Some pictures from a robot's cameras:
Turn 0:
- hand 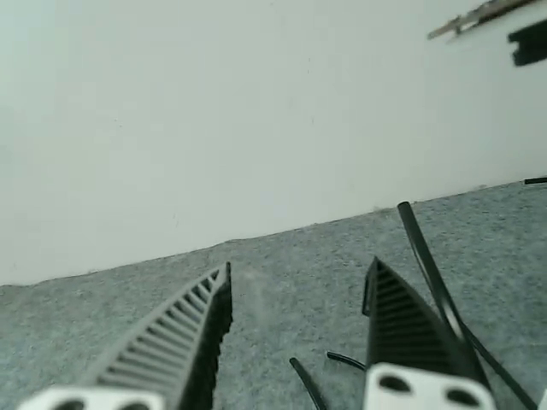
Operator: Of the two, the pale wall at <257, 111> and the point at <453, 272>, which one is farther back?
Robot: pale wall at <257, 111>
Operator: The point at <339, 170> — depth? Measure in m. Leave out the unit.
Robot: 0.462
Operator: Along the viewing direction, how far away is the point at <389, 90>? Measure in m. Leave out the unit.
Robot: 0.427
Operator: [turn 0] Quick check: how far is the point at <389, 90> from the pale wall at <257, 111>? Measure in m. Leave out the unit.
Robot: 0.147
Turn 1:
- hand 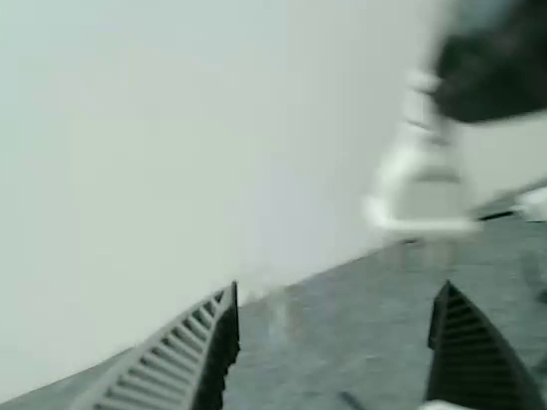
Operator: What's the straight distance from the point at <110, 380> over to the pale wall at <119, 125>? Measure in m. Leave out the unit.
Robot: 0.395
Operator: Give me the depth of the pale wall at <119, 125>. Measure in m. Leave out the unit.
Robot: 0.447
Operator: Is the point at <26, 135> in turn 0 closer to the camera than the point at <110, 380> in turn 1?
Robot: no
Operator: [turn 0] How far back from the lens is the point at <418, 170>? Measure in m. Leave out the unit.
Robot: 0.461
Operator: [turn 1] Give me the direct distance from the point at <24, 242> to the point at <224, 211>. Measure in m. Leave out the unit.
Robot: 0.198
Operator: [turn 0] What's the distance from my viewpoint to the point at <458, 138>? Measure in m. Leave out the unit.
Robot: 0.446
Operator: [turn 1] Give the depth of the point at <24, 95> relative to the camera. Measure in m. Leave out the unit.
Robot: 0.422
